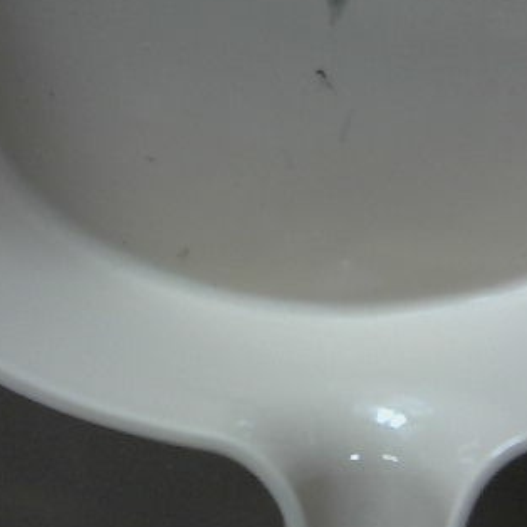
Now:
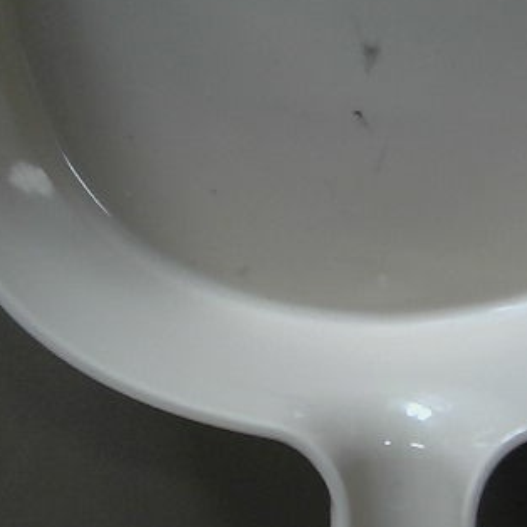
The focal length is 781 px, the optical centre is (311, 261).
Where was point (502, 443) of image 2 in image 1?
moved
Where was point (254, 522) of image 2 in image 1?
hidden
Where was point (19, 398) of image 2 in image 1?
hidden
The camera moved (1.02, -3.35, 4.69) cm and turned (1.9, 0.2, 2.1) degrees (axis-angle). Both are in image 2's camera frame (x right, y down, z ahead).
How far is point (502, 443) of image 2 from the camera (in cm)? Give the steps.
Match in image 1: it moved, so can't triangulate
Depth by eye ~ 18.3 cm
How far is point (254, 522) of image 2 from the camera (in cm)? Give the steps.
Match in image 1: hidden, so can't triangulate
Depth by eye ~ 22.1 cm
